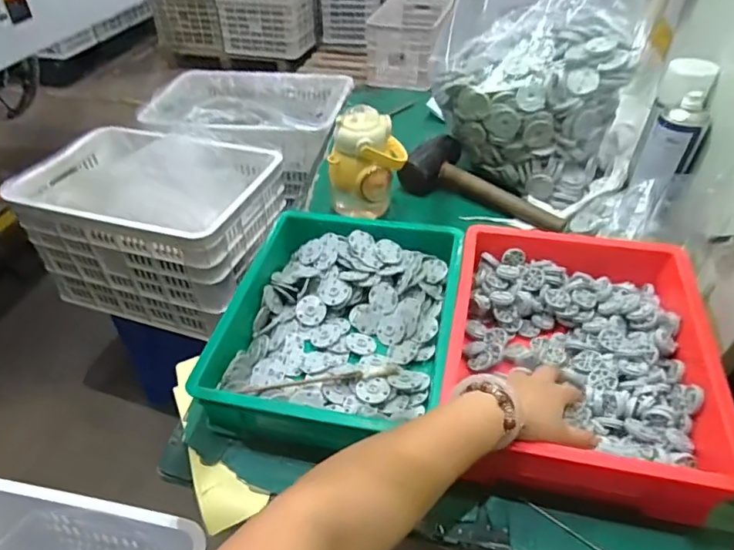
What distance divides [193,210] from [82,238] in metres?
0.282

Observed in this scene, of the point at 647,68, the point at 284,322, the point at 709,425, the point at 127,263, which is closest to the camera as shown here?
the point at 709,425

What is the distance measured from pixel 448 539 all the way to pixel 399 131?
943 millimetres

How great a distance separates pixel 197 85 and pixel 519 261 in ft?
4.335

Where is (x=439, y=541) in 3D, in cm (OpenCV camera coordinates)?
(7.0, 26.3, 48.7)

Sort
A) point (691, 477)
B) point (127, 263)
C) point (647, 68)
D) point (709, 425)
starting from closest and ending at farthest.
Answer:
point (691, 477), point (709, 425), point (127, 263), point (647, 68)

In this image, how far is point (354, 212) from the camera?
893 millimetres

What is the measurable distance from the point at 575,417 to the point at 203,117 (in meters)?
1.219

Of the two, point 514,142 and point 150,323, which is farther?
point 150,323

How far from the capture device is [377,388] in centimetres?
59.3

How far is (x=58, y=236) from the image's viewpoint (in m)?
1.121

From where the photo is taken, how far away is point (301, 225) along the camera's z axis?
2.498ft

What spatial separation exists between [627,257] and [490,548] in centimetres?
43.4

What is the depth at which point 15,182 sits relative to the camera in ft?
3.756

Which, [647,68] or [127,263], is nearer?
[127,263]

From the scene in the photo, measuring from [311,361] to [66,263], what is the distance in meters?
0.874

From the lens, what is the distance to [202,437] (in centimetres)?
56.4

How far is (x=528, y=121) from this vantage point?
0.874 meters

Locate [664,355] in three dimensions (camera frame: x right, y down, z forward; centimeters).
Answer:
(34.3, 9.7, 61.9)

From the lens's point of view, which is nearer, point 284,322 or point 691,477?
point 691,477

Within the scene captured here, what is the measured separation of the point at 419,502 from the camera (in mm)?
369

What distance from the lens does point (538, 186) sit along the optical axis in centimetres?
92.8

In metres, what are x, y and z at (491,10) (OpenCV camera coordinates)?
(0.211, -0.454, 0.970)
